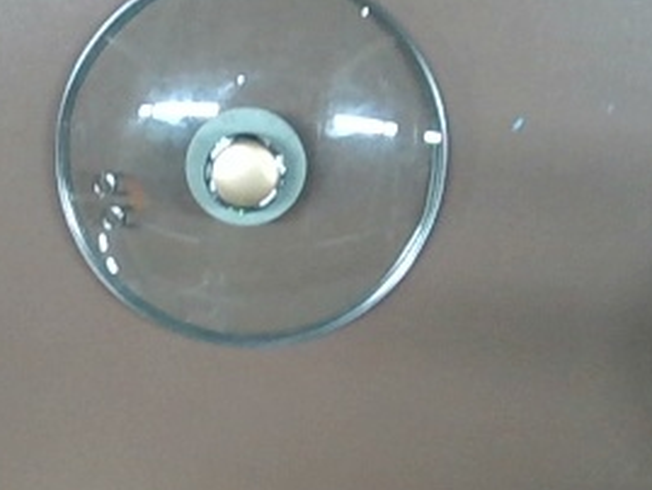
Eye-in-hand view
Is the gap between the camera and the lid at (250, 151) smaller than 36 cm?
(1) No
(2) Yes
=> 1
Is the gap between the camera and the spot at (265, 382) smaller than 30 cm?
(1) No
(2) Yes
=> 1
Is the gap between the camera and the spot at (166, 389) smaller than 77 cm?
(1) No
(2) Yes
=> 2
